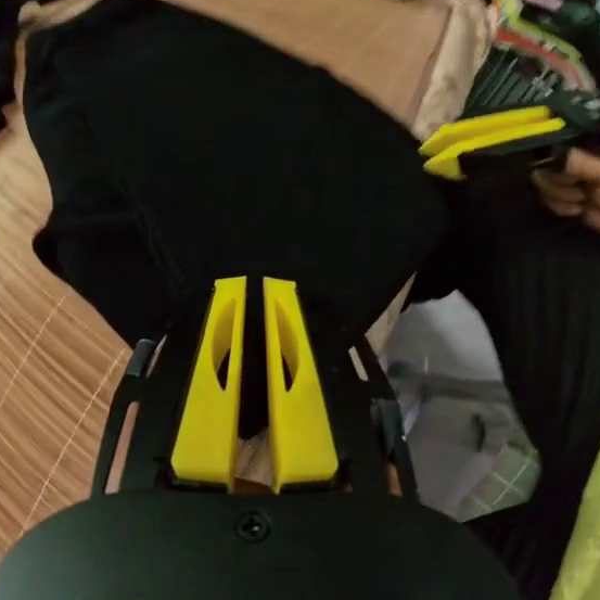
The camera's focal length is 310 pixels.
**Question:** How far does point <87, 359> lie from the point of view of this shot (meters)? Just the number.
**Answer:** 0.233

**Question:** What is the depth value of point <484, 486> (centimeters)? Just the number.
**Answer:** 40.5

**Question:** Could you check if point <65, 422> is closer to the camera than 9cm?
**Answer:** No.

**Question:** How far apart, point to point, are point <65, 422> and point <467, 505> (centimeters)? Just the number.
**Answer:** 57.1

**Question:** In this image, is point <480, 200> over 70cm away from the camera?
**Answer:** No.

